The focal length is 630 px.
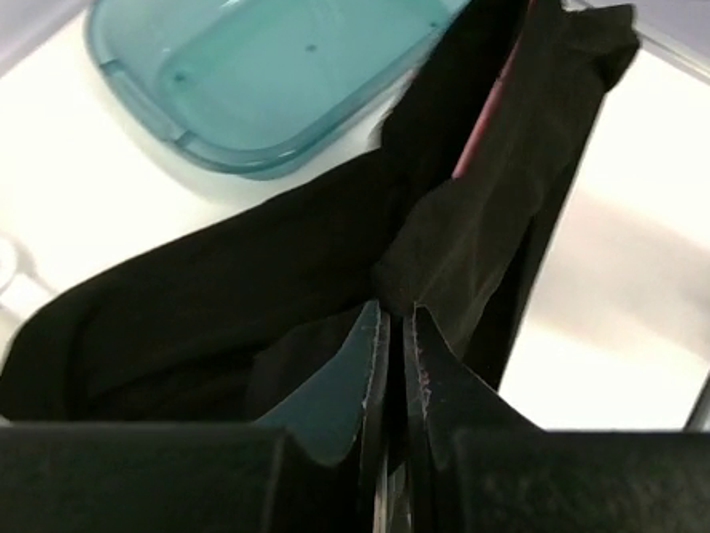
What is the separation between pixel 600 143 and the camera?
23.39 inches

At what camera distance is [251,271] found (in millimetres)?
531

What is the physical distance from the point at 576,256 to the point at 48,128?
1.673 ft

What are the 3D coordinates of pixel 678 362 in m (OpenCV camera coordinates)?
(0.279, 0.083, 0.517)

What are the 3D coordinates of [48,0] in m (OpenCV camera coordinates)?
(-0.316, -0.275, 0.657)

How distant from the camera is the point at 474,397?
0.088m

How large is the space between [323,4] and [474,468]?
2.274ft

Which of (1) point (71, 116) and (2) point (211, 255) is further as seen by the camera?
(1) point (71, 116)

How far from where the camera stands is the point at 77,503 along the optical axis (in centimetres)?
3.4

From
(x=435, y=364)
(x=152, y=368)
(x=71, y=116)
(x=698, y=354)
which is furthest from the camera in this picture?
(x=71, y=116)

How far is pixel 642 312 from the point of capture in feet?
1.750

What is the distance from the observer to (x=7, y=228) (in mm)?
574

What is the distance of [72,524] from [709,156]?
67.9cm

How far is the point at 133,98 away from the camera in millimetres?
530

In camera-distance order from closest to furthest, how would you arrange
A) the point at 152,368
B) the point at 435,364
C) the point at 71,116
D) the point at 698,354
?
1. the point at 435,364
2. the point at 152,368
3. the point at 698,354
4. the point at 71,116

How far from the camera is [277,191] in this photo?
0.580m

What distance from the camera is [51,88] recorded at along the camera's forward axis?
0.627 m

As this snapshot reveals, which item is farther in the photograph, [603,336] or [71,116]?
[71,116]

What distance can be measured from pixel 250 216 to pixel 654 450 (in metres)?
0.526

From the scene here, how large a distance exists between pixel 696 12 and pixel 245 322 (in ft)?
1.852

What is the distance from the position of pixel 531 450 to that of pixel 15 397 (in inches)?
20.84

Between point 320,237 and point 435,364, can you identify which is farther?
point 320,237

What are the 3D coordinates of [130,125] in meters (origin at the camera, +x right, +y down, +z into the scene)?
(-0.214, -0.135, 0.610)
